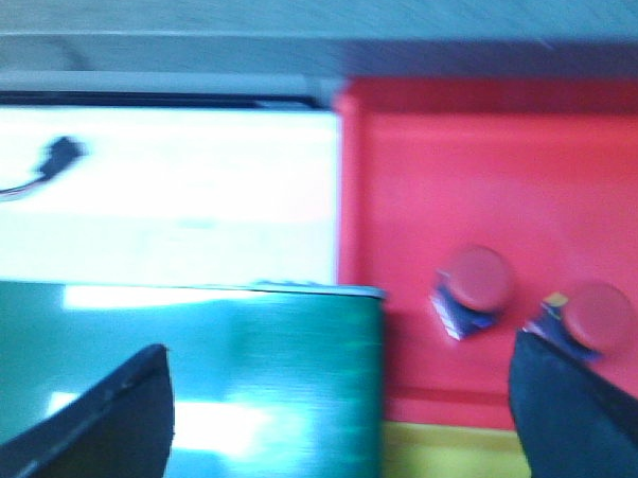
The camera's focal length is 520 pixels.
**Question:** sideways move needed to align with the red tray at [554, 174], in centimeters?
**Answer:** Right by 16.1 cm.

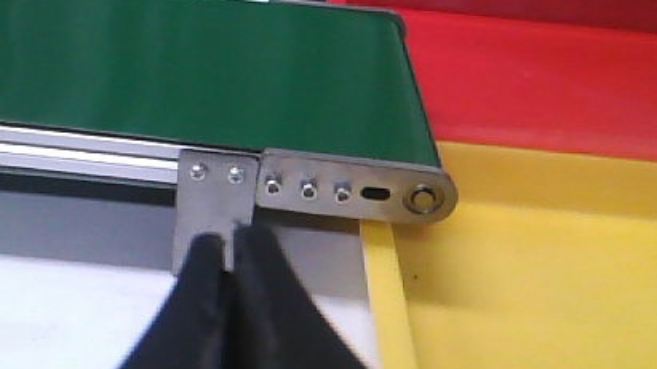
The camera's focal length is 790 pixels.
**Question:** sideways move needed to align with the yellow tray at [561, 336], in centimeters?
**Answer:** Right by 13.9 cm.

